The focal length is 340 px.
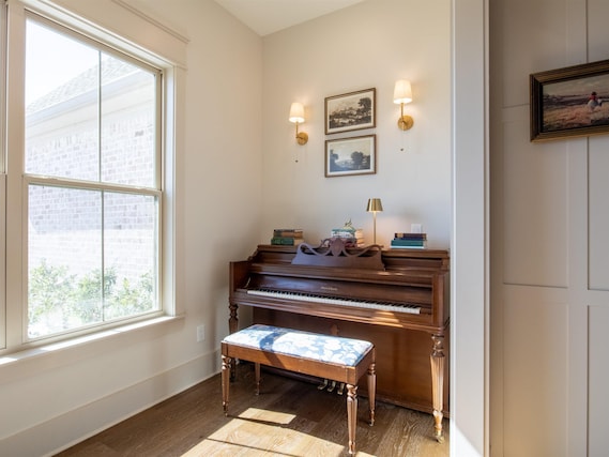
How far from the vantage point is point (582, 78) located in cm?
146

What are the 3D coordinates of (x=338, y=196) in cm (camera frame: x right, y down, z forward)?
(29, -28, 288)

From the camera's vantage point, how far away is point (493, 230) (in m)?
1.63

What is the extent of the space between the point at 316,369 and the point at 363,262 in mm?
772

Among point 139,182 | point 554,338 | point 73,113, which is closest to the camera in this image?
point 554,338

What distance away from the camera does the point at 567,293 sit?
1504mm

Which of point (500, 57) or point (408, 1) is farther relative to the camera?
point (408, 1)

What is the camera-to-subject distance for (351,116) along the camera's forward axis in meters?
2.82

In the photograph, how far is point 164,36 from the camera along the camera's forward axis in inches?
86.5

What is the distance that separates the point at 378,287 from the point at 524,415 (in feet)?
3.14

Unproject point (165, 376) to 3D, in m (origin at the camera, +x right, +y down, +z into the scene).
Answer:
(-0.97, 1.03, 2.29)

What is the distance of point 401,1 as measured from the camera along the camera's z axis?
8.64 ft

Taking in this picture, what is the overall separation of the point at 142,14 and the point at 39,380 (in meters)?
2.16

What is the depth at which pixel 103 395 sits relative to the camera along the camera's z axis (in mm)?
1931

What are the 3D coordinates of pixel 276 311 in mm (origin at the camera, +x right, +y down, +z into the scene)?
(-232, 686, 2757)

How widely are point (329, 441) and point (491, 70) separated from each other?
210cm

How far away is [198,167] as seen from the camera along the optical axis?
100 inches

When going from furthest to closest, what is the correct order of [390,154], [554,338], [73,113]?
[390,154] → [73,113] → [554,338]

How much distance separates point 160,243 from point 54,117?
0.97 m

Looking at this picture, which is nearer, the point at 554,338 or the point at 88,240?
the point at 554,338

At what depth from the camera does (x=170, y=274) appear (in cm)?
233

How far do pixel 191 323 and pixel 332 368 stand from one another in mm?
1219

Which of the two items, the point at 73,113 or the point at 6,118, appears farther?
the point at 73,113
